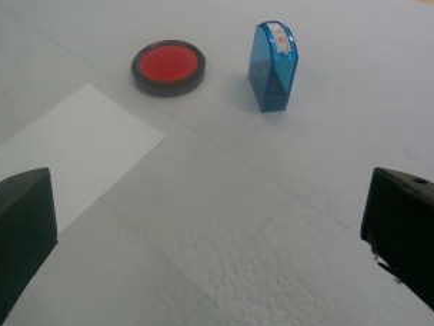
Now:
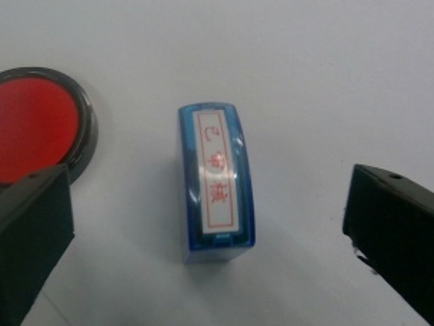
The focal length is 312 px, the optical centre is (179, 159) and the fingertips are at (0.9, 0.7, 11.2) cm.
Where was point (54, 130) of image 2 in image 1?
[185, 65]
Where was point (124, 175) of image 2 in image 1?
[222, 83]
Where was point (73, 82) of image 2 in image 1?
[195, 47]
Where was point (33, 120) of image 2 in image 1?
[176, 61]
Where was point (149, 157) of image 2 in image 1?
[234, 76]
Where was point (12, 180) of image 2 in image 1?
[163, 81]
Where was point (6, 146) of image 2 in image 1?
[163, 69]
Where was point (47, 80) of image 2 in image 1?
[182, 46]
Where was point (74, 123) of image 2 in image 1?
[195, 63]
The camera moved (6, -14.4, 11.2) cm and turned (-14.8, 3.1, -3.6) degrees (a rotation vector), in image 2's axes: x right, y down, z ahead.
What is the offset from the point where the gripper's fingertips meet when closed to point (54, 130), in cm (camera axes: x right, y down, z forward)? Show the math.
Same point in image 1: (185, 65)
Lens distortion: small
Corrected for the turn = (185, 65) rotated by (14.8, -3.1, 3.6) degrees = (177, -33)
Shift in y = -33 - 130 = -163 px
Pixels from centre = -33 - 159 = -192 px
Depth = (focal length · move down - pixels from centre · move ahead) / shift = (312 · (-14.4) - (-192) · 11.2) / (-163) = (-4492.8 - (-2150.4)) / (-163) = -2342.4 / (-163) = 14.4 cm
Right of the camera = (x - centre x) · depth / focal length = (54 - 179) · 14.4 / 312 = -5.8 cm
Down from the camera = (y - centre y) · depth / focal length = (130 - 159) · 14.4 / 312 = -1.3 cm
Offset = (right, down, depth) - fingertips = (-5.8, -1.3, 14.4) - (0.9, 0.7, 11.2) = (-6.7, -2.0, 3.2) cm
Between the fingers? no
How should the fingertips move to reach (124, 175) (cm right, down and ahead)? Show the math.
Same point in image 1: (222, 83)
Lens distortion: small
Corrected for the turn = (222, 83) rotated by (14.8, -3.1, 3.6) degrees = (216, -7)
Shift in y = -7 - 175 = -182 px
Pixels from centre = -7 - 159 = -166 px
Depth = (focal length · move down - pixels from centre · move ahead) / shift = (312 · (-14.4) - (-166) · 11.2) / (-182) = (-4492.8 - (-1859.2)) / (-182) = -2633.6 / (-182) = 14.5 cm
Right of the camera = (x - centre x) · depth / focal length = (124 - 179) · 14.5 / 312 = -2.6 cm
Down from the camera = (y - centre y) · depth / focal length = (175 - 159) · 14.5 / 312 = 0.7 cm
Offset = (right, down, depth) - fingertips = (-2.6, 0.7, 14.5) - (0.9, 0.7, 11.2) = (-3.5, 0.0, 3.3) cm
Between the fingers? no
